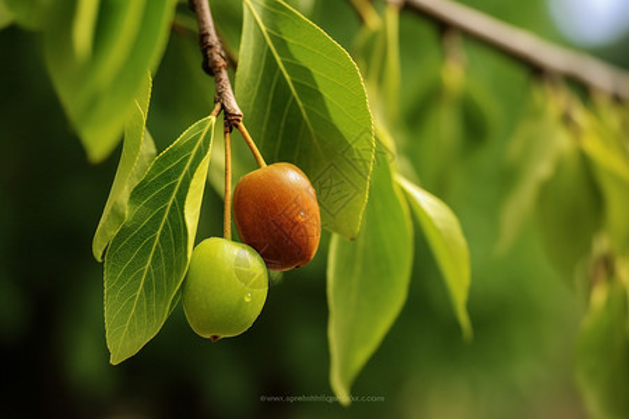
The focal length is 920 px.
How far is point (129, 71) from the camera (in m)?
0.172
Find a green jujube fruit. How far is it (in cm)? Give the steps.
Position in the image: (224, 288)
Opposite edges: (214, 340), (232, 242)
Size in pixels = sqrt((232 - 214)**2 + (340 - 242)**2) = 100 px
True size ~ 2.1 cm
Depth = focal length * true size / size in pixels = 920 * 2.1 / 100 = 19.3 cm
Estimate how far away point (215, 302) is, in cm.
18.9
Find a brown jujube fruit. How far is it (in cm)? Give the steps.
Position in the image: (278, 215)
Opposite edges: (262, 168), (297, 267)
Size in pixels = sqrt((297 - 262)**2 + (267 - 168)**2) = 105 px
True size ~ 2.3 cm
Depth = focal length * true size / size in pixels = 920 * 2.3 / 105 = 20.2 cm
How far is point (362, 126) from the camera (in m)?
0.210
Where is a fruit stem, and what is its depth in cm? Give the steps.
Position in the image: (228, 186)
Opposite edges: (227, 122), (227, 239)
Size in pixels = 239 - 122 = 117 px
True size ~ 2.6 cm
Depth = focal length * true size / size in pixels = 920 * 2.6 / 117 = 20.4 cm
